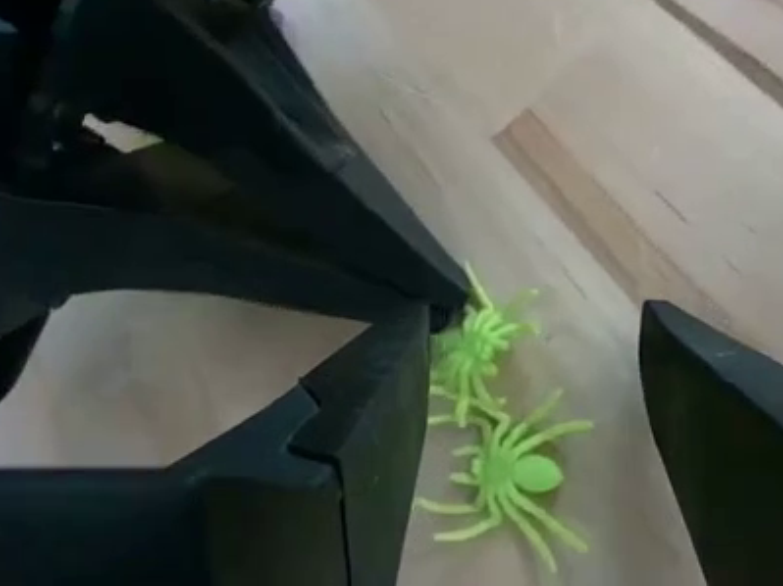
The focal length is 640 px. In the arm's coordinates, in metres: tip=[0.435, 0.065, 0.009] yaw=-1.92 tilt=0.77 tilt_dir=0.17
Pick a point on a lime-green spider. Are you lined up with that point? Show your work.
Lime-green spider: at (513, 471)
Where the gripper would land if lowered straight down: (569, 345)
Error right in the image: about -0.011 m
Error up in the image: about -0.022 m
Image right, in the arm's axes = (cos(yaw), sin(yaw)) = (cos(-1.92), sin(-1.92)) = (-0.342, -0.940)
Image up, in the arm's axes = (-sin(yaw), cos(yaw)) = (0.940, -0.342)
Move = error right * image right + error up * image up = -0.011 * (-0.342, -0.940) + (-0.022) * (0.940, -0.342) = (-0.017, 0.018) m
New position = tip + move = (0.435, 0.065) + (-0.017, 0.018) = (0.418, 0.083) m
Length of the move = sqrt((-0.017)^2 + 0.018^2) = 0.025 m
Lined up (within 0.02 m)? 0.025 >= 0.02, so no
